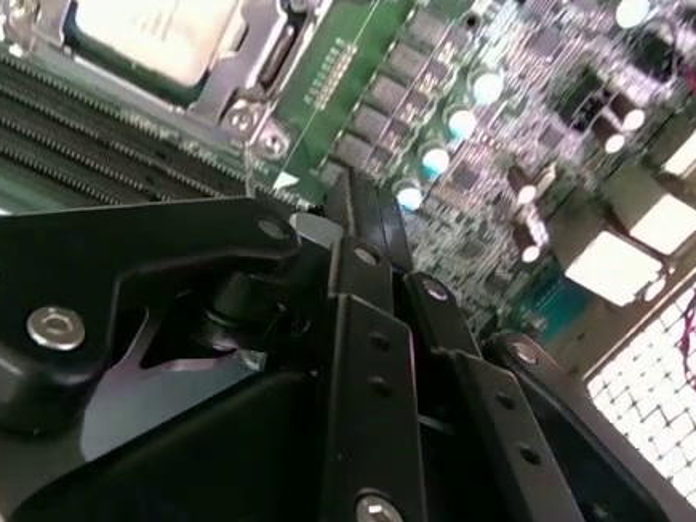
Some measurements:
camera to pixel (437,509) distance pls
Measure in m.
0.081 m
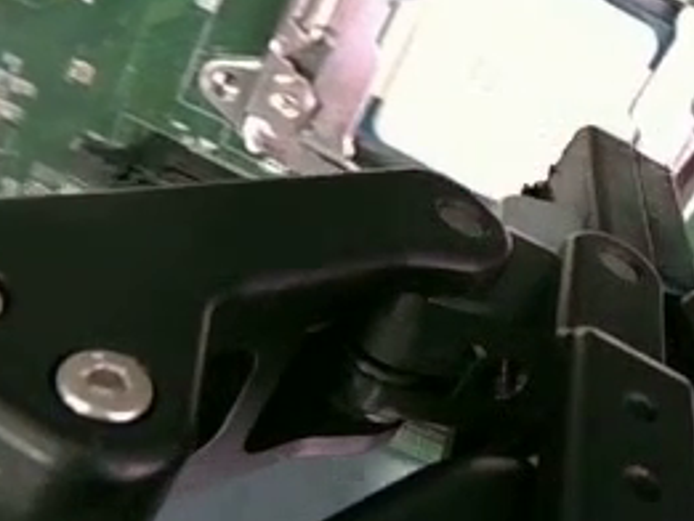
camera to the cpu near (514,59) distance pls
Measure in m.
0.187 m
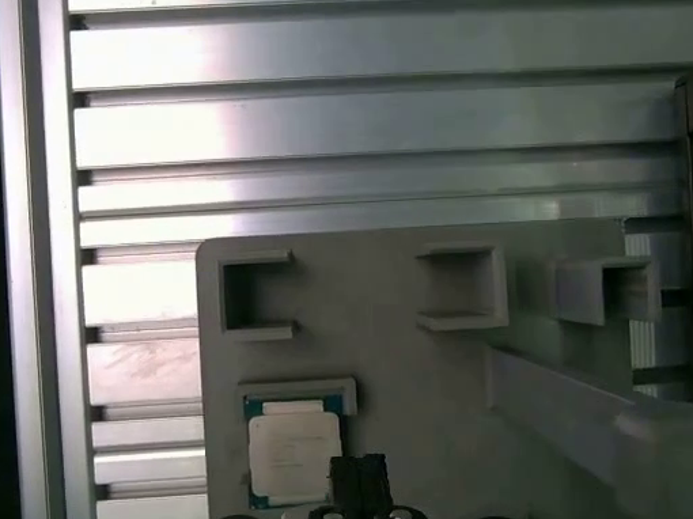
camera to the slatted worktop near (366,139) distance pls
Measure in m.
0.277 m
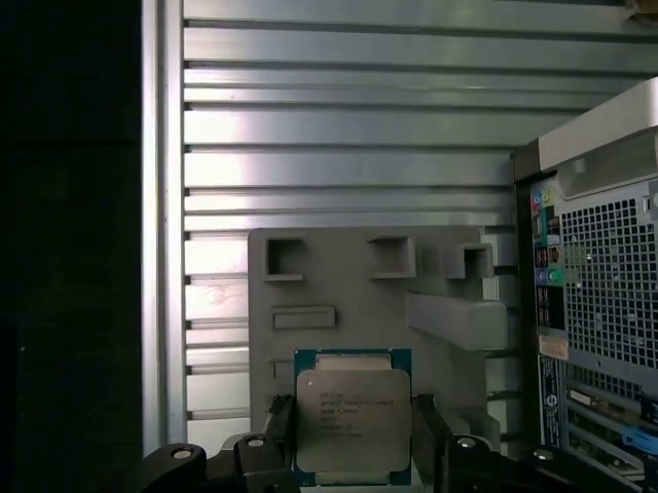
camera to the grey moulded fixture tray near (350,277) distance pls
Measure in m.
0.371 m
